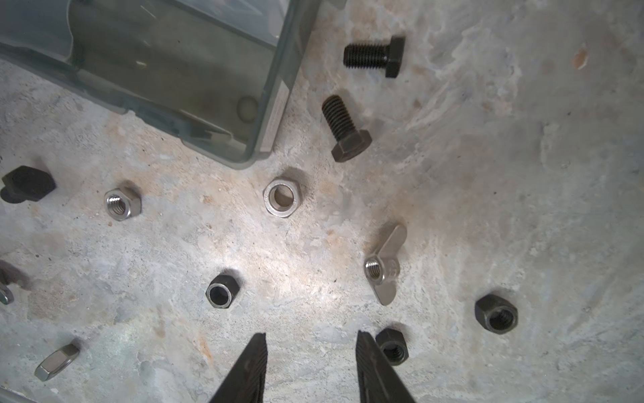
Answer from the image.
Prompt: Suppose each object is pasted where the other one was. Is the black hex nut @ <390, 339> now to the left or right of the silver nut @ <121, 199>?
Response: left

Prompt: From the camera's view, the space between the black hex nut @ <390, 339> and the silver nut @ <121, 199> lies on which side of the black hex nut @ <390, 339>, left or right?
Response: left

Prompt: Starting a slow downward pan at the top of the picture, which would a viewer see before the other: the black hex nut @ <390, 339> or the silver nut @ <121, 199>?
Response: the silver nut

